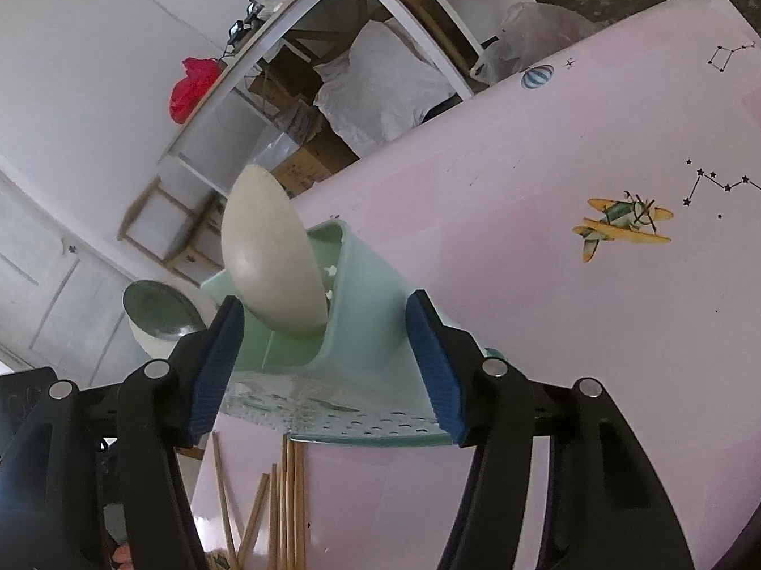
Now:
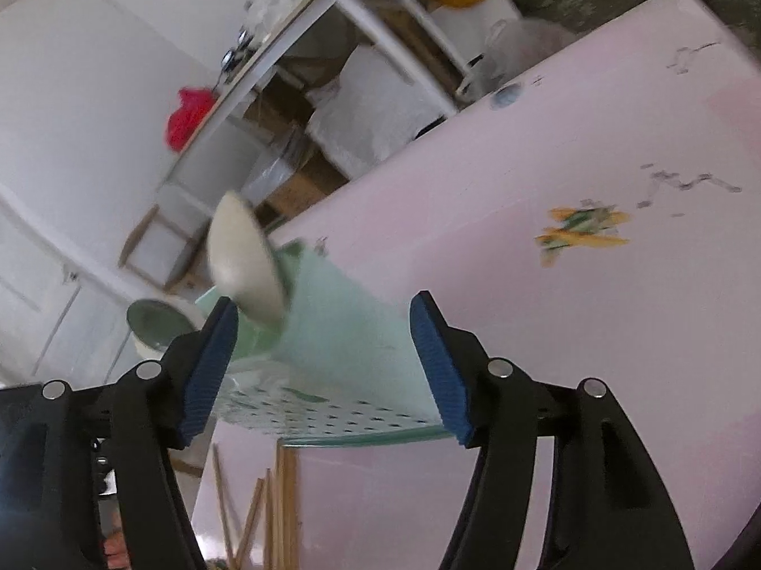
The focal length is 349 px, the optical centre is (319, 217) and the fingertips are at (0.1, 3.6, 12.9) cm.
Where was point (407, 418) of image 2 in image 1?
[423, 421]
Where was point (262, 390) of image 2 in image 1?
[276, 395]
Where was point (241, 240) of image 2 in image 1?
[257, 230]
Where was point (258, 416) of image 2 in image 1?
[268, 416]
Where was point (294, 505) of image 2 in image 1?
[302, 506]
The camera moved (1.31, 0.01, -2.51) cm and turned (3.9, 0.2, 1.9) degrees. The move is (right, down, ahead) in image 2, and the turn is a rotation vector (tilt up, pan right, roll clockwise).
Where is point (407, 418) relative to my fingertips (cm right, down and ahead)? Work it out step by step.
Match in image 1: (423, 421)
Lens distortion: too large to triangulate
Estimated depth ~ 15.2 cm
Right of the camera ~ 4.4 cm
Down from the camera ~ 10.2 cm
Offset = (right, down, depth) - fingertips = (4.4, 10.2, 15.2) - (0.1, 3.6, 12.9) = (4.3, 6.6, 2.3) cm
Would closing now pinch that exact spot? no
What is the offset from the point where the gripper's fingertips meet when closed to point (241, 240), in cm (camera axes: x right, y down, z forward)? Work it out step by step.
Match in image 1: (257, 230)
Lens distortion: too large to triangulate
Estimated depth ~ 13.2 cm
Right of the camera = (x - centre x) * depth / focal length = (241 - 319) * 13.2 / 349 = -3.0 cm
Down from the camera = (y - centre y) * depth / focal length = (240 - 217) * 13.2 / 349 = 0.9 cm
Offset = (right, down, depth) - fingertips = (-3.0, 0.9, 13.2) - (0.1, 3.6, 12.9) = (-3.1, -2.7, 0.3) cm
Would closing now pinch that exact spot? no
